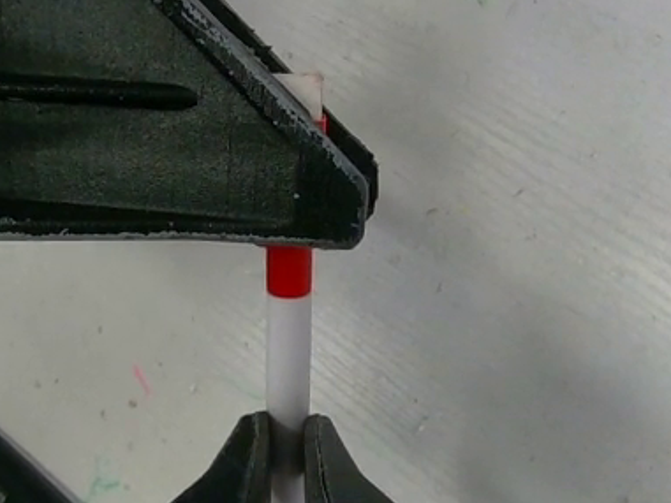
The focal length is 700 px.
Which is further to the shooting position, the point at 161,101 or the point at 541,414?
the point at 541,414

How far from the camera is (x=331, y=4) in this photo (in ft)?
0.807

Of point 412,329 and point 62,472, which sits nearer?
point 412,329

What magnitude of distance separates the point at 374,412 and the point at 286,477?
90 millimetres

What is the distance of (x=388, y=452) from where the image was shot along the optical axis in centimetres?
21.8

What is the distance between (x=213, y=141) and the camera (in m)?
0.117

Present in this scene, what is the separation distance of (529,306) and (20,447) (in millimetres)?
212

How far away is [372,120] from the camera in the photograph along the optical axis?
0.235 meters

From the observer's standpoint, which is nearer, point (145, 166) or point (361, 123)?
point (145, 166)

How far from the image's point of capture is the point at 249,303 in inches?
9.61

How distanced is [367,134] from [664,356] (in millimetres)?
113

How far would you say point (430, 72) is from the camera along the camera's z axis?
22.9cm

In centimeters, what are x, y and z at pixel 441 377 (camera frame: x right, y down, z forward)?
(3.3, 3.9, 21.5)

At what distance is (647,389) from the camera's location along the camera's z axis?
0.634ft

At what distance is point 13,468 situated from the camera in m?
0.268

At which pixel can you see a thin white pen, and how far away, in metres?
[291,354], 0.132 metres

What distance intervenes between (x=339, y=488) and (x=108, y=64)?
7.7 cm

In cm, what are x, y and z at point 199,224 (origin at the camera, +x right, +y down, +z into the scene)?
(-2.4, -0.5, 12.0)
